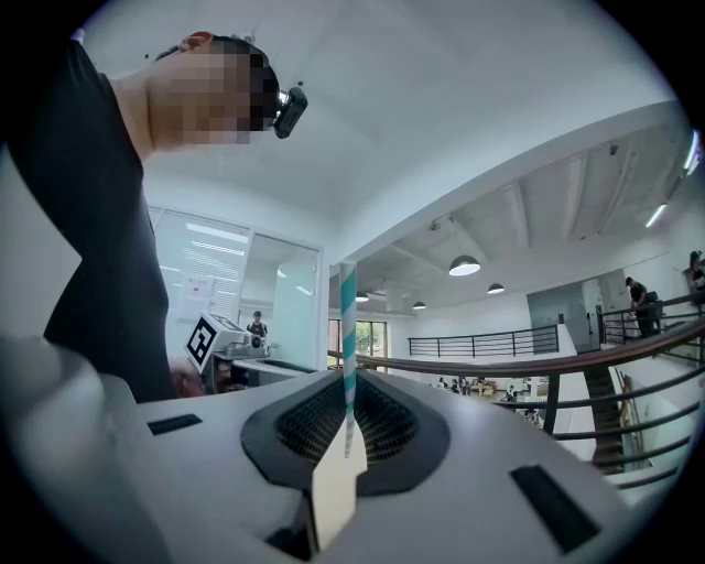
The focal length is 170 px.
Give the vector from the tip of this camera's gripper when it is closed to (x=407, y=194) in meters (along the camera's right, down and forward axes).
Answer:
(0.494, -0.866, 1.267)

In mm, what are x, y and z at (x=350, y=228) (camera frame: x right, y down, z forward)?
(-34, -704, 2069)

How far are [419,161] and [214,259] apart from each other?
2249 millimetres

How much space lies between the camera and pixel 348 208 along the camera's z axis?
2.268 metres

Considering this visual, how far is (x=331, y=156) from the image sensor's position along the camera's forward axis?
1976mm

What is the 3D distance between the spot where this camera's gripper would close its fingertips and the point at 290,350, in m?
1.959

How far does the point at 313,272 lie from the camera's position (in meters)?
2.126

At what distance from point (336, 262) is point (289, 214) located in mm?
919

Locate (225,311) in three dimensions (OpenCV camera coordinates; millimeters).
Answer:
(-1238, 267, 1368)

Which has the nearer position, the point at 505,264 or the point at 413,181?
the point at 413,181

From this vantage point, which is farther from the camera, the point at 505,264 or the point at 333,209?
the point at 505,264

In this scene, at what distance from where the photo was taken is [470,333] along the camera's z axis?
5046 millimetres

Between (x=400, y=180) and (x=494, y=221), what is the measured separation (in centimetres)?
330.8

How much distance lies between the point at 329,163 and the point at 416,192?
1510 millimetres

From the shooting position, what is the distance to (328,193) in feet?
8.216

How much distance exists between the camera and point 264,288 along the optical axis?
1.743 meters

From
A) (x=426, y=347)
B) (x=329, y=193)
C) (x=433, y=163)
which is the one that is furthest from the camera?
(x=426, y=347)

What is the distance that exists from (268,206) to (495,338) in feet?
22.800

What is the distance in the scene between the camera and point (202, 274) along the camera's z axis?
1305 mm

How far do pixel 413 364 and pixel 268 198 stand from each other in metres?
2.461

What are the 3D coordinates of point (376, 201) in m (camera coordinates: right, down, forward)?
(0.255, -0.930, 1.754)

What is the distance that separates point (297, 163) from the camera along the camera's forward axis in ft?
6.666

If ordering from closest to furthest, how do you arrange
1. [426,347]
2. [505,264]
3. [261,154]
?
[261,154], [505,264], [426,347]

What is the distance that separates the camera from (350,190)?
2.354 metres

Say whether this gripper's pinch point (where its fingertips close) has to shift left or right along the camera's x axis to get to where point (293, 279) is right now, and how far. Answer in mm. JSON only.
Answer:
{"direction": "left", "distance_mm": 725}

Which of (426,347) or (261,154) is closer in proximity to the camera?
(261,154)

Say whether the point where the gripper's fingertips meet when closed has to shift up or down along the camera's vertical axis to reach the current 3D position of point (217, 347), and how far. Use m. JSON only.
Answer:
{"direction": "down", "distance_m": 0.027}
